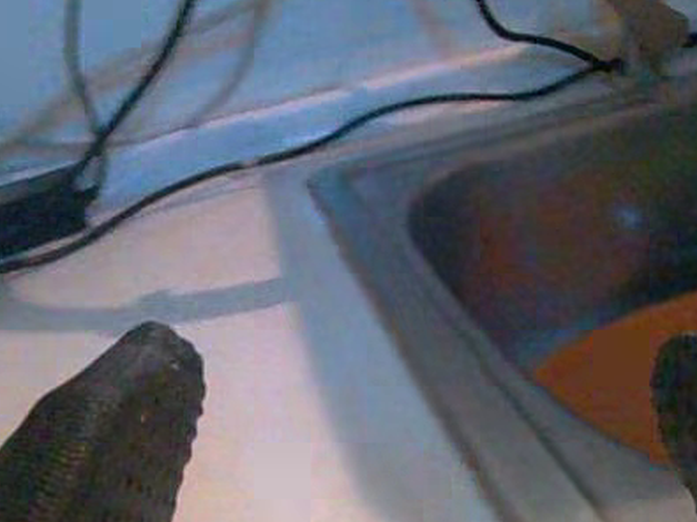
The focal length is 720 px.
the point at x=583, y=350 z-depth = 0.490 m
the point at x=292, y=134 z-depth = 0.516 m
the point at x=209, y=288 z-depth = 0.366 m
